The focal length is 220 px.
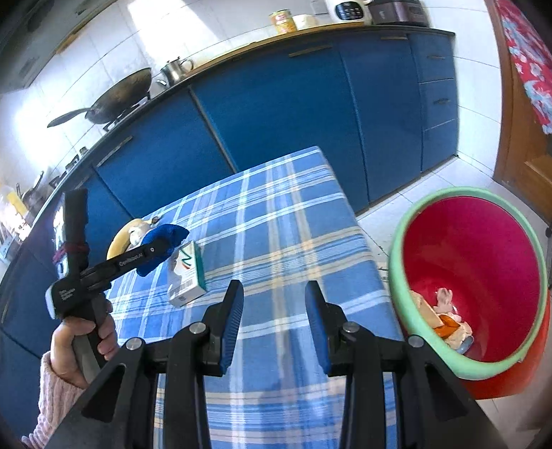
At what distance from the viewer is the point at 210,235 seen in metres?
0.32

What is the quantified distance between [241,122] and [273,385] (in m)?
0.62

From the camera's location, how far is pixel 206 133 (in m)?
0.57

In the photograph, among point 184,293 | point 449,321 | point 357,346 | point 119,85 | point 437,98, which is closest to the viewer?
point 357,346

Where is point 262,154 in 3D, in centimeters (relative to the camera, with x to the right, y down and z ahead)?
(-4.3, -21.7, 65.9)

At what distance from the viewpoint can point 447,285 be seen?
0.33 m

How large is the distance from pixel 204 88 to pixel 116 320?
1.896 feet

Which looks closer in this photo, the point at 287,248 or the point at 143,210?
the point at 287,248

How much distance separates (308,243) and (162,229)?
19.2 cm

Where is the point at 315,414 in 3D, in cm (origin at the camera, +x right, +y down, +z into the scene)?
(3.0, 14.3, 11.6)

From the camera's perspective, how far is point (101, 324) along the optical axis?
0.15m

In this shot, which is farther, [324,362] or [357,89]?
[357,89]

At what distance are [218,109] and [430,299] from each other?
2.287 feet

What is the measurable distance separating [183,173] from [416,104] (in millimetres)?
966

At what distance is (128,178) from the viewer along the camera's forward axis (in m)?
0.55

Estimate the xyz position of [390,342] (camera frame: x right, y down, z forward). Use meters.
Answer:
(0.046, 0.047, 0.070)

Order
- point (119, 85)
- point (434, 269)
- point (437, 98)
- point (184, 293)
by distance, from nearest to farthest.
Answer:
point (184, 293), point (434, 269), point (119, 85), point (437, 98)

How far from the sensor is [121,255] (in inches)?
6.70

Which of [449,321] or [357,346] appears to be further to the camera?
[449,321]

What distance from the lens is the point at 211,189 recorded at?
0.44 metres

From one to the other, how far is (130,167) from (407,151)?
1.09 metres

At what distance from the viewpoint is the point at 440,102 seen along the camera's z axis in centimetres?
71.6

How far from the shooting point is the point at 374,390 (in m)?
0.05
